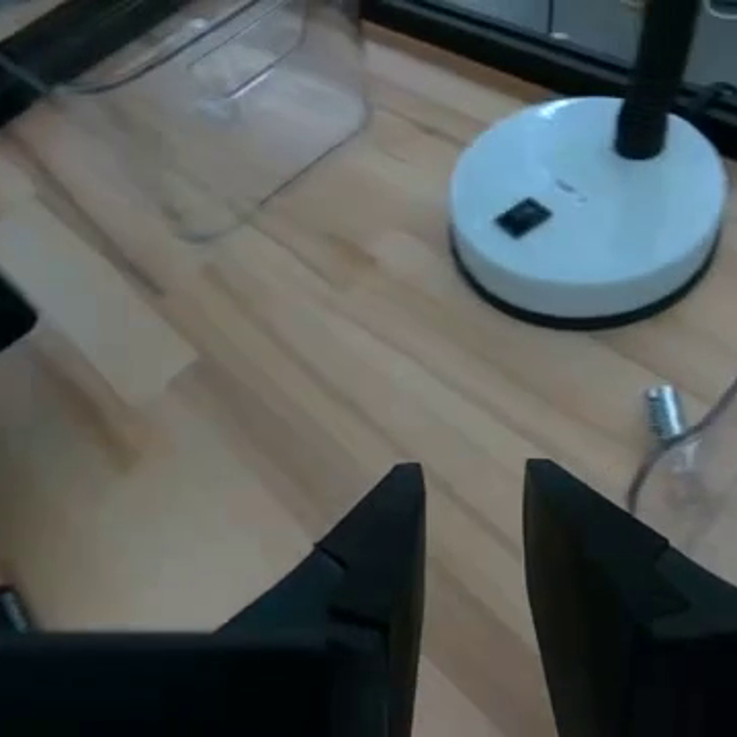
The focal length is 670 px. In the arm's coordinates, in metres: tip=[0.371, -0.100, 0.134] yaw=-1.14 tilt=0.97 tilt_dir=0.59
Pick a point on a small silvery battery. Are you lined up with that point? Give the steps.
Small silvery battery: at (666, 412)
Where the gripper would land, going straight down: (519, 655)
Error right in the image: about 0.064 m
Error up in the image: about 0.085 m
Image right, in the arm's axes = (cos(yaw), sin(yaw)) = (cos(-1.14), sin(-1.14)) = (0.418, -0.909)
Image up, in the arm's axes = (-sin(yaw), cos(yaw)) = (0.909, 0.418)
Move = error right * image right + error up * image up = 0.064 * (0.418, -0.909) + 0.085 * (0.909, 0.418) = (0.104, -0.023) m
Target = tip + move = (0.371, -0.100) + (0.104, -0.023) = (0.475, -0.123) m
Length of the move = sqrt(0.104^2 + (-0.023)^2) = 0.107 m
Lined up (within 0.02 m)? 0.107 >= 0.02, so no
